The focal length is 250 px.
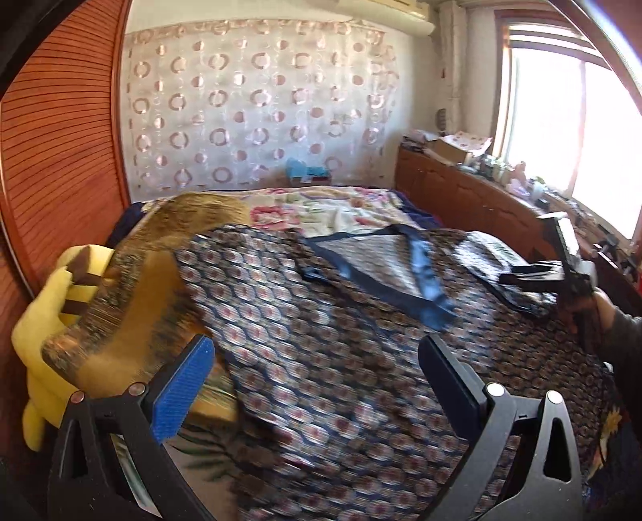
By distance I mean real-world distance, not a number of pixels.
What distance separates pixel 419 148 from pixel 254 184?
1393 millimetres

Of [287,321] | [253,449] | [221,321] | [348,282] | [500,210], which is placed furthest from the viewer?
[500,210]

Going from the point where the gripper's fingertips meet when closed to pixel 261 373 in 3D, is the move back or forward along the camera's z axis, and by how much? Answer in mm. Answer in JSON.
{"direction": "forward", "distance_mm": 41}

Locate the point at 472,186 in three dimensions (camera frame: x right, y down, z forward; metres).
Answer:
(1.031, -0.542, 1.322)

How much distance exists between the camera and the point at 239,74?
1.316 metres

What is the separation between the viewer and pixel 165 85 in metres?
1.182

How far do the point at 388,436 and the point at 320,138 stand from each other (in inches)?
78.93

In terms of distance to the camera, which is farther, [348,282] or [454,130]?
[454,130]

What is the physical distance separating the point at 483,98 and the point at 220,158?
7.075 feet

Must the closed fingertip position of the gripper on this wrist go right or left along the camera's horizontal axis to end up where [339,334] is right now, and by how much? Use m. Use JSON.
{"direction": "right", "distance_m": 0.024}

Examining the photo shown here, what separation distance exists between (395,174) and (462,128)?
2.607 feet

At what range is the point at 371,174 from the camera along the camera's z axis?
204.0cm

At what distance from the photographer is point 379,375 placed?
198mm

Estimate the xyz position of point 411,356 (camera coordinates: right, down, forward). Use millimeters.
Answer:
(93, 84, 217)

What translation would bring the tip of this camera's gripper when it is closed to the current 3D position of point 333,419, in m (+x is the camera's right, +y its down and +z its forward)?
(0.014, 0.079, 0.032)

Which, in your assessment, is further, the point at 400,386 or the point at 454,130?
the point at 454,130

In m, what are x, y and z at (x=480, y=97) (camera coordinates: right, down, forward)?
(1.333, -1.388, 1.290)

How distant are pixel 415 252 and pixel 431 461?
0.295 metres

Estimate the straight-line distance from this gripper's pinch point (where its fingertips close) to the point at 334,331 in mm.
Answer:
110

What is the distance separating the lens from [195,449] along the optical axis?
132 mm

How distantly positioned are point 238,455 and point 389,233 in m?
0.398

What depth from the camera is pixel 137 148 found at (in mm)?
1384

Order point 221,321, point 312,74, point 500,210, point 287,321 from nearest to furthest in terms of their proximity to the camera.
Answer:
point 221,321, point 287,321, point 500,210, point 312,74

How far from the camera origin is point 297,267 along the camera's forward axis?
28.5 cm

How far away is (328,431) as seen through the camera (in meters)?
0.153

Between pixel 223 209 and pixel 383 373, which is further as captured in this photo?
pixel 223 209

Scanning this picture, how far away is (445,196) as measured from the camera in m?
1.581
